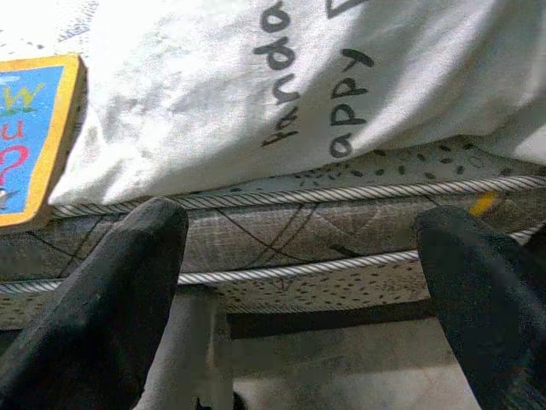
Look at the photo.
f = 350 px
point (378, 102) vs point (525, 160) closest: point (378, 102)
depth at point (182, 29): 20 cm
depth to point (396, 66): 19 cm
range offset point (502, 138) behind point (479, 353): 16 cm
point (223, 311) distance from viewpoint: 36 cm
point (396, 66) / point (502, 138) distance: 11 cm
